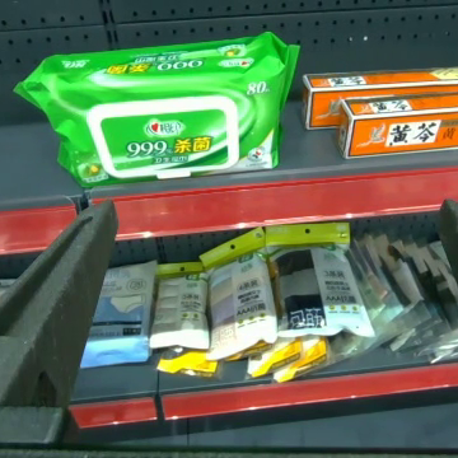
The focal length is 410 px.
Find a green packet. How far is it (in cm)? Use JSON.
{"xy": [163, 112], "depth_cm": 31.6}
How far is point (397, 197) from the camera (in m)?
0.406
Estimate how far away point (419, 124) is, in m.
0.394
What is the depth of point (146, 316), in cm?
73.7
